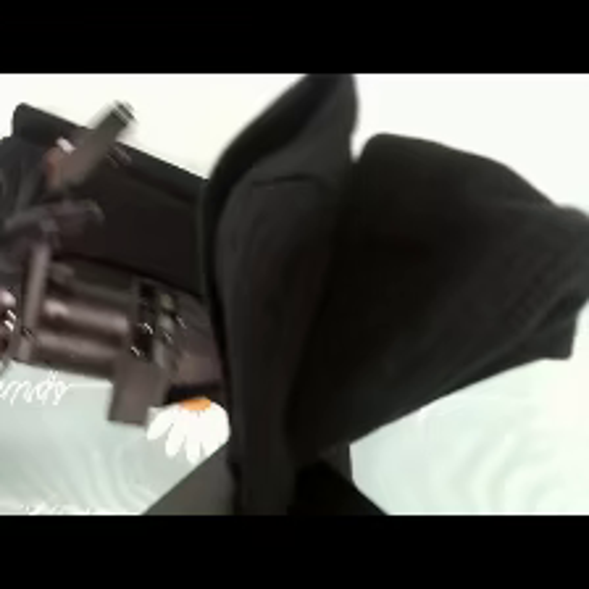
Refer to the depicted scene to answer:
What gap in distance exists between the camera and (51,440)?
54.7 cm

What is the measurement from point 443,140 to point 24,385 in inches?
16.03

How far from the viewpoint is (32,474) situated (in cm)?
55.6

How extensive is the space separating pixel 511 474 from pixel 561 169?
0.212 m

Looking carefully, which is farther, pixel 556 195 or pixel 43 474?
pixel 43 474

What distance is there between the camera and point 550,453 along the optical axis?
16.46 inches

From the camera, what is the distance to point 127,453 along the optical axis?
52.3 centimetres

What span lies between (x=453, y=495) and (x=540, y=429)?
0.253 ft

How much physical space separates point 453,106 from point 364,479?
0.278 meters

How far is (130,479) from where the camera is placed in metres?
0.525

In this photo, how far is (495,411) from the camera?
427 millimetres

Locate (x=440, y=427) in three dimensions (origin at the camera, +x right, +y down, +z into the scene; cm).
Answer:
(13.5, 7.3, 43.9)

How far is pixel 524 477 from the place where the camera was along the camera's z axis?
1.393 feet

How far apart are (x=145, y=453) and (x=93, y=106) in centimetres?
29.4

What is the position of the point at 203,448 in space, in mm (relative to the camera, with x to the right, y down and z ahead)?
(-43, 100, 500)

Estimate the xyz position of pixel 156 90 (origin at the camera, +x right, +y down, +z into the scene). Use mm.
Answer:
(-79, -188, 480)

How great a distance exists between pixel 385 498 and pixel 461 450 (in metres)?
0.068

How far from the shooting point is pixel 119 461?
0.527 m

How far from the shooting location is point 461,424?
43.5cm
